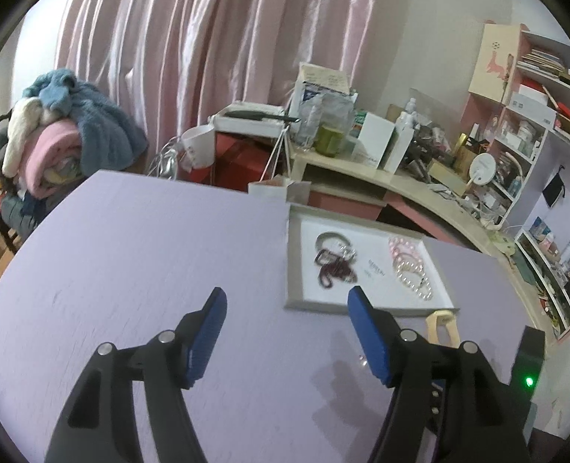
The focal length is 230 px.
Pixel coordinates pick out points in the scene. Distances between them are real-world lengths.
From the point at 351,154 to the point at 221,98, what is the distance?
0.609 meters

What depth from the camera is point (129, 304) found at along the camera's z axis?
0.211 meters

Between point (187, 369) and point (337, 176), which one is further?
point (337, 176)

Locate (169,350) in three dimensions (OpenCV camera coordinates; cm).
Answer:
(-4.1, 4.2, 6.5)

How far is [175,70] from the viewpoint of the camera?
0.711 meters

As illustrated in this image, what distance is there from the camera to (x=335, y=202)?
786 mm

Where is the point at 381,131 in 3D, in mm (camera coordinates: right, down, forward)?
(333, -349, 690)

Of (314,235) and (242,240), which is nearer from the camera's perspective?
(242,240)

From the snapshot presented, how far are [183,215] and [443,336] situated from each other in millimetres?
459

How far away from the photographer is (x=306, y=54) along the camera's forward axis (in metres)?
0.759

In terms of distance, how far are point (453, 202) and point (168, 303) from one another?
1046mm

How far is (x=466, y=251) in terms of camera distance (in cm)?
47.0

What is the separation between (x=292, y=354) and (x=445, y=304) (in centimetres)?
28.7

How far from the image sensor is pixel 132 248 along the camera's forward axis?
27.2cm

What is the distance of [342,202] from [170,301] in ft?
2.209

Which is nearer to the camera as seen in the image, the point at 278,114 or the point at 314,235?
the point at 314,235

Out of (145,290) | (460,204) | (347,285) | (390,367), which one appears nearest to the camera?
(390,367)

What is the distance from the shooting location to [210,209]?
14.75 inches

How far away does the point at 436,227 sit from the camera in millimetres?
683

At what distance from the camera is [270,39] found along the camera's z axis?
0.668 meters

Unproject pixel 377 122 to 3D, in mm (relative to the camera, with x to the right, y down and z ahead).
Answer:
(315, -377, 676)

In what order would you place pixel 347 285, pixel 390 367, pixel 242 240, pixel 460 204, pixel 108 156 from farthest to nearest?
pixel 460 204 > pixel 108 156 > pixel 242 240 > pixel 347 285 > pixel 390 367

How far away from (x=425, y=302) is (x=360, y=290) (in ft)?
0.948
